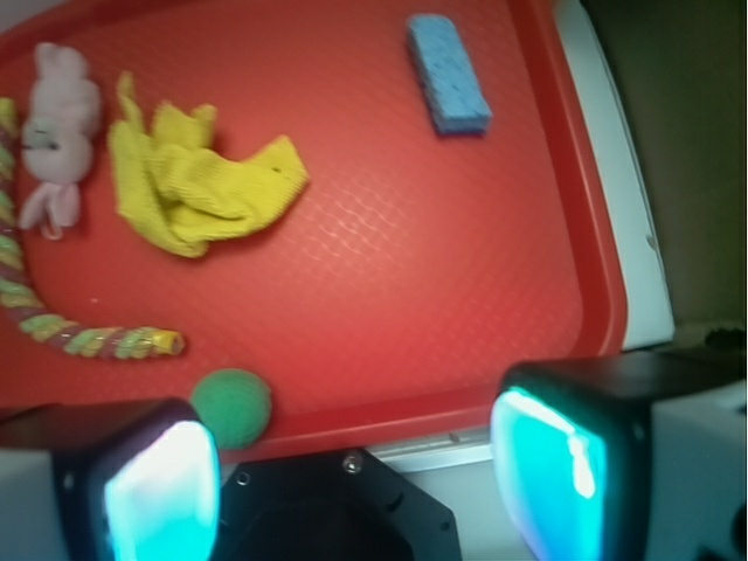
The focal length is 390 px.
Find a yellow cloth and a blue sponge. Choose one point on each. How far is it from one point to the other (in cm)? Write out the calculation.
Yellow cloth: at (185, 198), depth ≈ 19.8 cm
Blue sponge: at (458, 105), depth ≈ 21.5 cm
Offset in the image plane ≈ 15.8 cm
Depth offset = 21.5 - 19.8 = 1.7 cm
Distance = √(offset in the image plane² + depth offset²) = √(15.8² + 1.7²) = 15.9 cm
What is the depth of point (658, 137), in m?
0.220
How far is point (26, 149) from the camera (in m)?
0.203
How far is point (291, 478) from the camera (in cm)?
19.8
